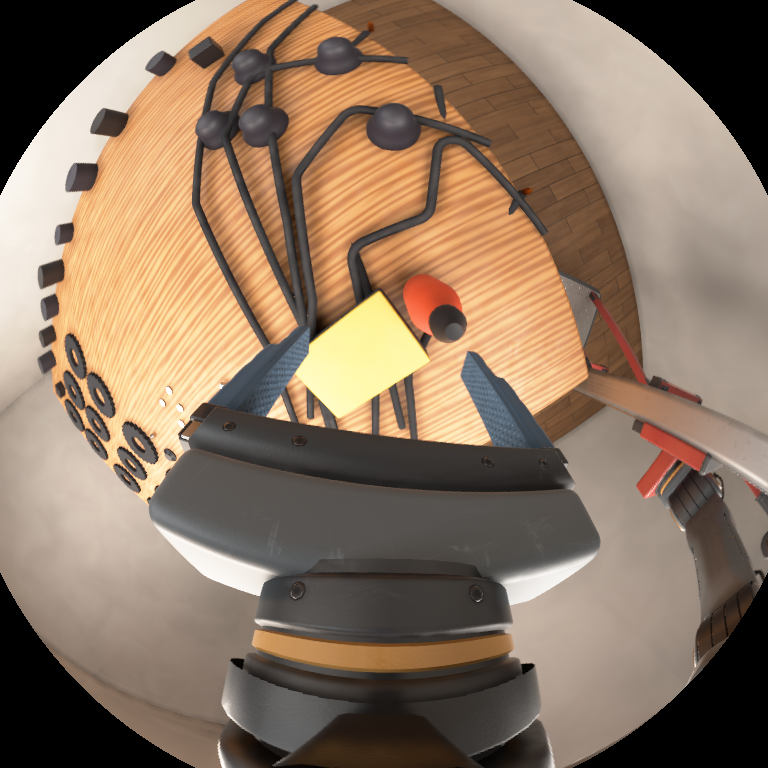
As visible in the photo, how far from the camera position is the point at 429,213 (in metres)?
0.322

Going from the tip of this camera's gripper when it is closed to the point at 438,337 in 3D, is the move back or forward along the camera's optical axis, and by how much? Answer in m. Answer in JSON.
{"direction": "forward", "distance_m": 0.029}

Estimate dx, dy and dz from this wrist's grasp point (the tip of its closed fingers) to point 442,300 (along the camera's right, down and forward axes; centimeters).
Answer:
(5.9, -6.2, 5.2)

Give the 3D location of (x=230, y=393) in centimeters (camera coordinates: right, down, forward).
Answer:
(-6.9, 0.4, 10.2)

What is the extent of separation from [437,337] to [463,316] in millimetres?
32

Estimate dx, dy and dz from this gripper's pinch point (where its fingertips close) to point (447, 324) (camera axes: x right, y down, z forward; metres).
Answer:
(0.052, -0.025, 0.008)

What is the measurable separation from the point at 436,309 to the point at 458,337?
37 millimetres

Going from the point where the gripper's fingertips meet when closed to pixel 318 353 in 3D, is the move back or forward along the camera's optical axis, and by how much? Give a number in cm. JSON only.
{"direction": "forward", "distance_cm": 20.1}

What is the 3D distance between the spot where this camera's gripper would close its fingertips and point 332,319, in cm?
25.2

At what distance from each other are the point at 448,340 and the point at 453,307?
0.103 ft

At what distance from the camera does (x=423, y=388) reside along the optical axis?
48.9cm

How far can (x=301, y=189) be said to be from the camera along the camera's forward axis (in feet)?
0.980

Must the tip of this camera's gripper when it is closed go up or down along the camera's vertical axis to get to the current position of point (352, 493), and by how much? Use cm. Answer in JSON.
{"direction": "down", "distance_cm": 5.3}

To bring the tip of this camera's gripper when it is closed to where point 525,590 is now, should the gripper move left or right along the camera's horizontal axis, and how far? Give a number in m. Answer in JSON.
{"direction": "right", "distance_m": 0.039}

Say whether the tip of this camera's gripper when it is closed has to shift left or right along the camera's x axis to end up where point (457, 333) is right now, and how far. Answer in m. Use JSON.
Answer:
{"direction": "right", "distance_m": 0.061}

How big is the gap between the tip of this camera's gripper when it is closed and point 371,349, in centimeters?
20.0

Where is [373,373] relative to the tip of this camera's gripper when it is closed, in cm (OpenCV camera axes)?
(-2.0, 0.9, 21.7)

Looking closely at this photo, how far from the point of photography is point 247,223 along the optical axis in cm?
33.8

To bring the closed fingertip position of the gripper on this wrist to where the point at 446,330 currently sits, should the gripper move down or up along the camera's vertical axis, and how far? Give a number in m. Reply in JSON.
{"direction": "up", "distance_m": 0.020}

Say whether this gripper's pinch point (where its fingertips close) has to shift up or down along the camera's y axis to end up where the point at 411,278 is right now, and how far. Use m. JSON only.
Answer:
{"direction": "up", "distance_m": 0.140}
